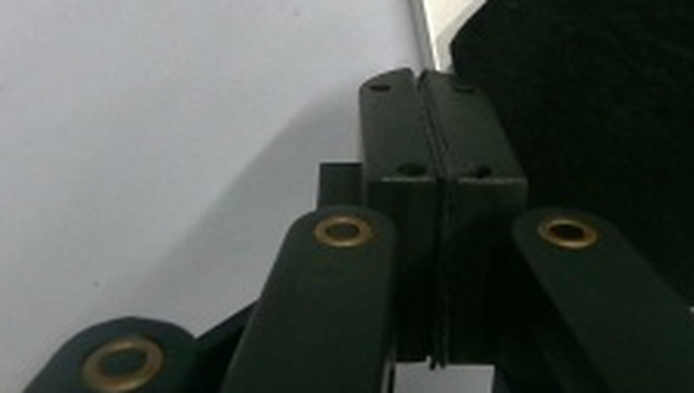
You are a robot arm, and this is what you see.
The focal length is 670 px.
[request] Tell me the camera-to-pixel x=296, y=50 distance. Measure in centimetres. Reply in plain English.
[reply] 11.1cm.
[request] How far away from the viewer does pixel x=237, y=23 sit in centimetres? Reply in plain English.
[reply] Somewhere near 11.1cm.
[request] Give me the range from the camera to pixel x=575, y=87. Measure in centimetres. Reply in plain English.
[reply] It's 10.3cm away.
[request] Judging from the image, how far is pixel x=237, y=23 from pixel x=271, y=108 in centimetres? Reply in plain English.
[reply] Approximately 1.6cm.
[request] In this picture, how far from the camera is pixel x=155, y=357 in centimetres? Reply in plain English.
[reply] 6.2cm or so.
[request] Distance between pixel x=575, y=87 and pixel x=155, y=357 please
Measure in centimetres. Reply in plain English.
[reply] Estimated: 7.5cm.
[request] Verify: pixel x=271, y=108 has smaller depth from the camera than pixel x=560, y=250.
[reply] No.
